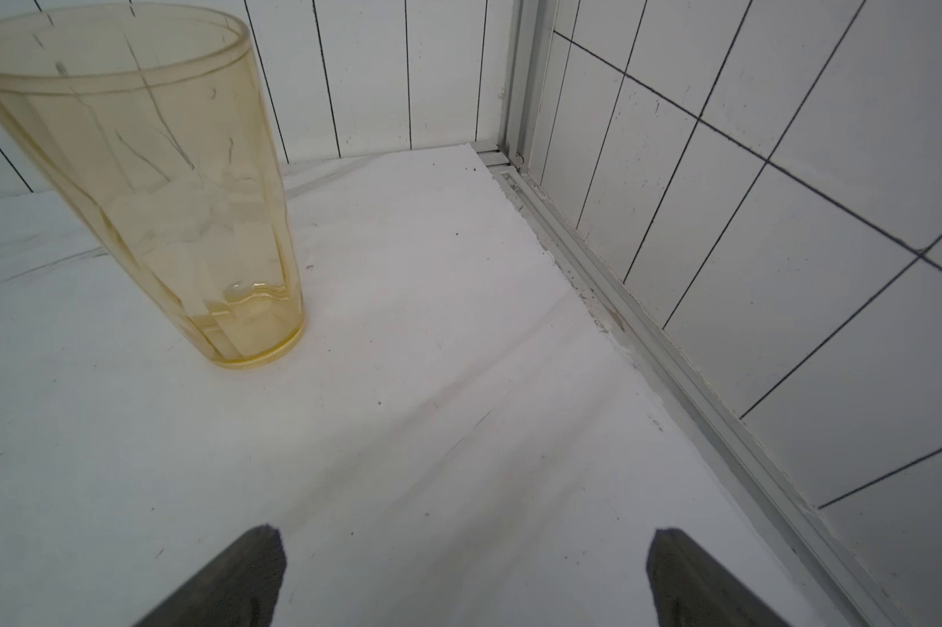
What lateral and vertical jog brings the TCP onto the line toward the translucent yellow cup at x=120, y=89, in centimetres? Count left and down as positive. (10.4, -9.6)
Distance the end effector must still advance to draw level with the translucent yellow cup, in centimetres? 6.7
